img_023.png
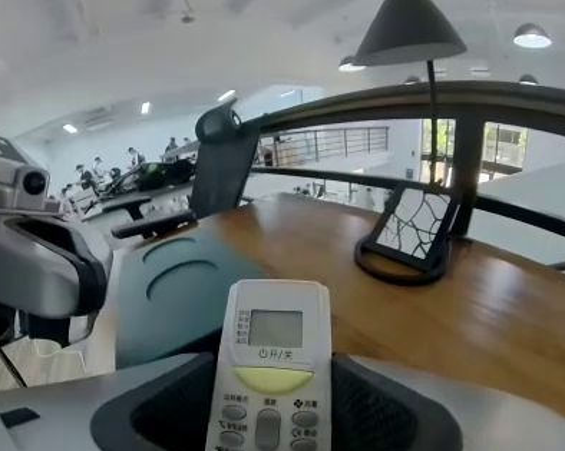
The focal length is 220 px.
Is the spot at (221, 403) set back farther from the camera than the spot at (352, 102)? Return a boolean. false
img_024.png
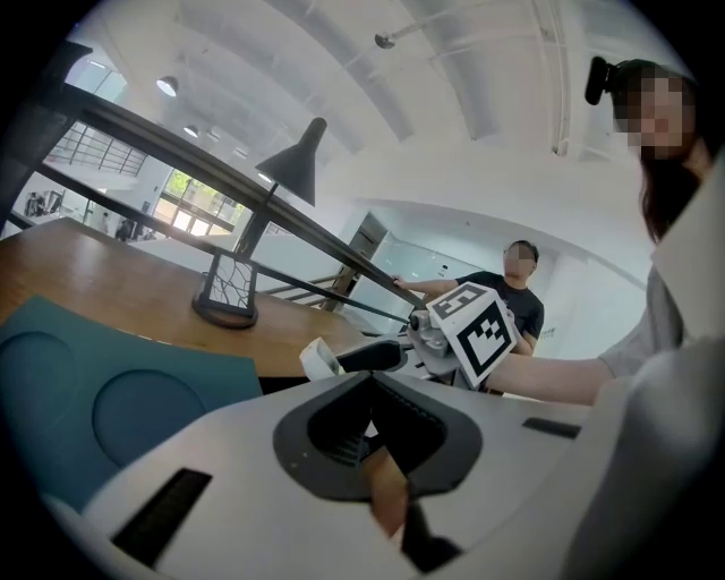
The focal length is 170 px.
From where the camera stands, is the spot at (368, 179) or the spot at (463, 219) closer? the spot at (463, 219)
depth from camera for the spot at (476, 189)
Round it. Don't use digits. one hundred fifty-seven centimetres
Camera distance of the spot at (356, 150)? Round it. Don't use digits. three hundred thirty-three centimetres
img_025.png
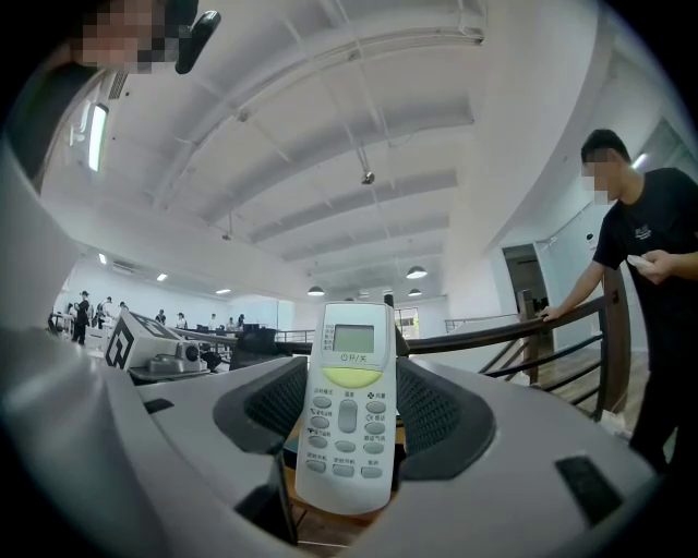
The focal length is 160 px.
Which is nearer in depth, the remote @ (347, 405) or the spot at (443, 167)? the remote @ (347, 405)
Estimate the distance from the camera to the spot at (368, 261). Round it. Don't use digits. five hundred thirty-five centimetres
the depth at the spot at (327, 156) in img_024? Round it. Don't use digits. three hundred seventy-seven centimetres
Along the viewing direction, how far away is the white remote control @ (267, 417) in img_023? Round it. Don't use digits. seven centimetres
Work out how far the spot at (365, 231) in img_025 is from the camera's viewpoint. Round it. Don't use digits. four hundred nineteen centimetres
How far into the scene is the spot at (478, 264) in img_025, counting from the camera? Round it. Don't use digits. three hundred centimetres
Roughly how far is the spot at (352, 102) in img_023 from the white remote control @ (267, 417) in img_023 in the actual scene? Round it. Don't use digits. sixty-three centimetres
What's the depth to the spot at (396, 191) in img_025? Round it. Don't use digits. three hundred nine centimetres
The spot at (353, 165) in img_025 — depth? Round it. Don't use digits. two hundred fifty-three centimetres
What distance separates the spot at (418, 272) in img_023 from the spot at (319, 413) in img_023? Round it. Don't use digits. twenty-seven centimetres
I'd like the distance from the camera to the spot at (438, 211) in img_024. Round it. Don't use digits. one hundred ninety-three centimetres
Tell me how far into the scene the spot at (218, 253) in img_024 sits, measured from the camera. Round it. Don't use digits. thirty-one centimetres
